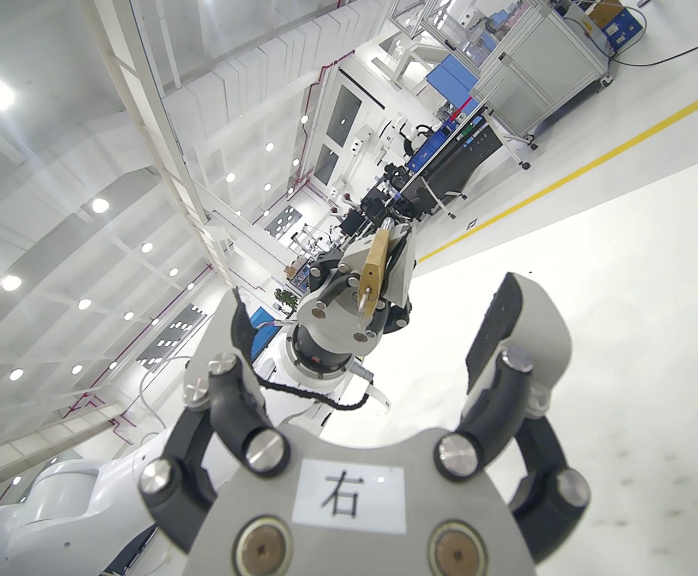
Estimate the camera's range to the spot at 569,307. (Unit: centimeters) approx. 26.3 cm
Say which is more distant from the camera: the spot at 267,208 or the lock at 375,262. the spot at 267,208
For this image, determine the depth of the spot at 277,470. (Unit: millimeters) approx. 53 mm
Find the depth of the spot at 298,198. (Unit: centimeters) approx. 577.3 cm
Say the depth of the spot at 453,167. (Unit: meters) approx. 2.918 m
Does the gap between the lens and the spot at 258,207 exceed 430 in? no
